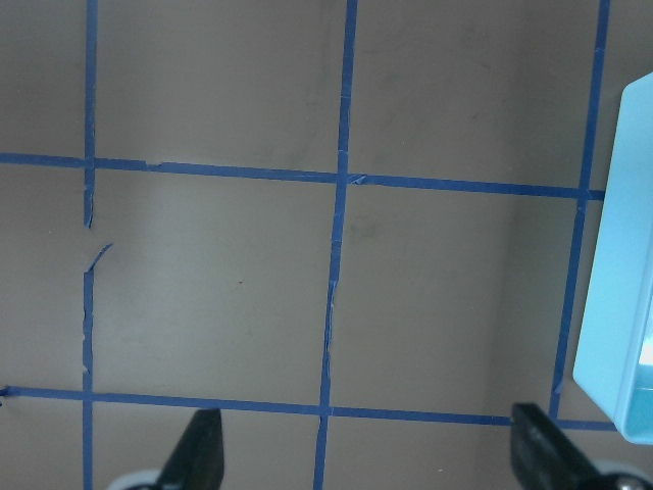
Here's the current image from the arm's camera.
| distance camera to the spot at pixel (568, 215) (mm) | 467 |
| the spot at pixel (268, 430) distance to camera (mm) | 497 |
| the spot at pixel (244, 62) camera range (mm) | 448 |
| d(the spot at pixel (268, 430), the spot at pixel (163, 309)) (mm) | 166 |
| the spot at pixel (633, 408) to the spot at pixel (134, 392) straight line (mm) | 491 |
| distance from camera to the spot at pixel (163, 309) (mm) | 480 |
